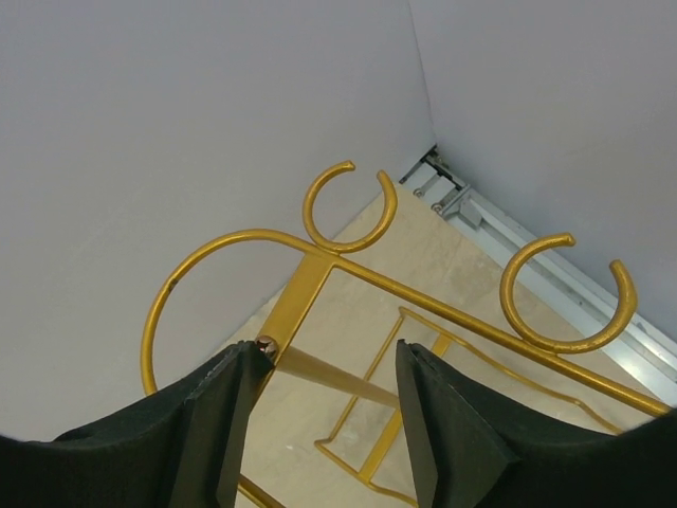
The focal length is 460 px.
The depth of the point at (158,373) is 19.5 inches.
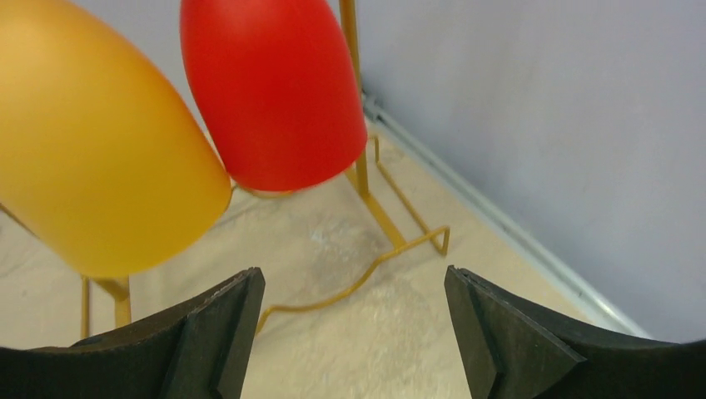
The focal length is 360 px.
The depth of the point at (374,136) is 18.6 inches.
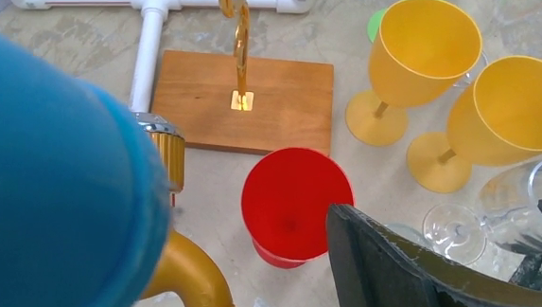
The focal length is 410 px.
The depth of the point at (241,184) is 18.4 inches.
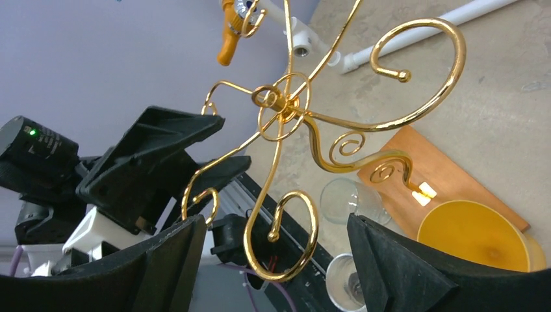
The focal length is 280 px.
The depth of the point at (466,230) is 11.6 inches.
